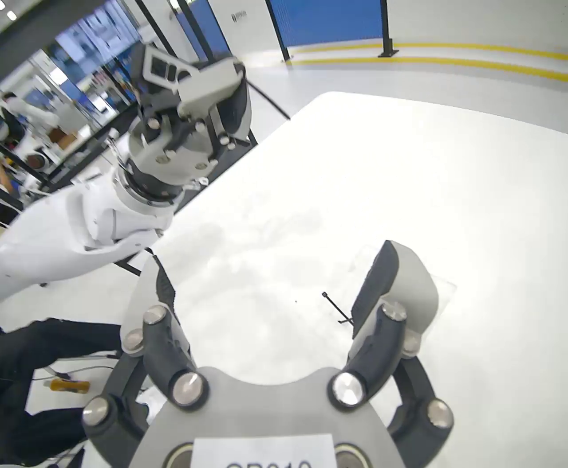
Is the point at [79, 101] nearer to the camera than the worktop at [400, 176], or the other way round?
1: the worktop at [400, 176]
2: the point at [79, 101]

1

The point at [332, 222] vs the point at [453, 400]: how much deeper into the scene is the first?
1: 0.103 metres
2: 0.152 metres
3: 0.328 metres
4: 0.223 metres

2

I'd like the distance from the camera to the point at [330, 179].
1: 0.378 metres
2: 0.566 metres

1

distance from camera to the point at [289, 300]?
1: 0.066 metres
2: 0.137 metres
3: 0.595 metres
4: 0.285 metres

4

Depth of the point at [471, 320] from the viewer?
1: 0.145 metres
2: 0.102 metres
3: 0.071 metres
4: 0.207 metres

4

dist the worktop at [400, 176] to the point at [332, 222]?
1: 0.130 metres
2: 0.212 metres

1

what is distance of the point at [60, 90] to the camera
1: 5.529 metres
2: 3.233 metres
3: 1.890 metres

3

